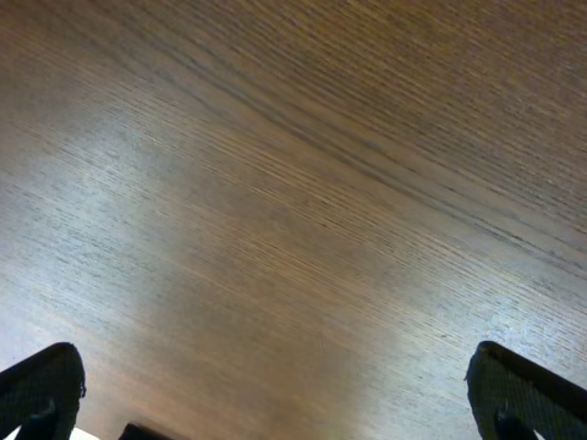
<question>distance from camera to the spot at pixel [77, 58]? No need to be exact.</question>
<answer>Approximately 19 centimetres</answer>
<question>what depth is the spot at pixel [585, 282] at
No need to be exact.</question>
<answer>Approximately 19 centimetres</answer>
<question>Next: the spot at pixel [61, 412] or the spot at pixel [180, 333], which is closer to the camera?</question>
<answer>The spot at pixel [61, 412]</answer>
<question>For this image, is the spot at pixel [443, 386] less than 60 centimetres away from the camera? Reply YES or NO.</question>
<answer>YES</answer>
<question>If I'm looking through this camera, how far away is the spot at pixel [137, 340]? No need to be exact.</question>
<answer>Approximately 30 centimetres</answer>
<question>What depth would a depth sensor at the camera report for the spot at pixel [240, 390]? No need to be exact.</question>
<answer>Approximately 30 centimetres</answer>
